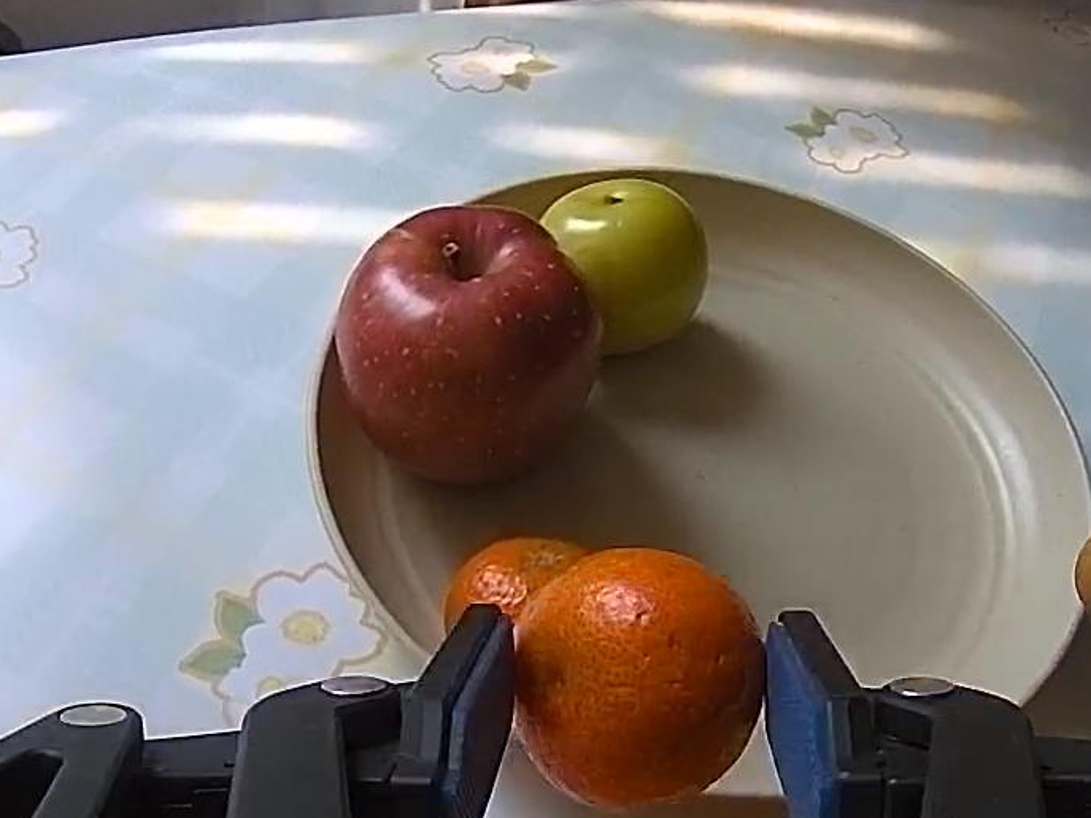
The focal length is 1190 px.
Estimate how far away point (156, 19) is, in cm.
105.3
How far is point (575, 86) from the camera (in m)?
0.435
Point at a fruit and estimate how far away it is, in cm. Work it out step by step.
Pixel: (464, 321)
Endpoints: (398, 225), (534, 462)
Apparent size = sqrt((534 - 398)^2 + (462 - 225)^2) = 273 px
Real size: about 6.2 cm
Depth = focal length * real size / apparent size = 1190 * 6.2 / 273 = 27.0 cm
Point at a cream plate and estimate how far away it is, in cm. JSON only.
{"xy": [853, 436], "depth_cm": 32.5}
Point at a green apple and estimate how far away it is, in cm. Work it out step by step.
Pixel: (632, 235)
Endpoints: (601, 182), (673, 334)
Apparent size = sqrt((673 - 601)^2 + (334 - 182)^2) = 168 px
Real size: about 4.5 cm
Depth = focal length * real size / apparent size = 1190 * 4.5 / 168 = 31.9 cm
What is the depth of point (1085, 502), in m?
0.291
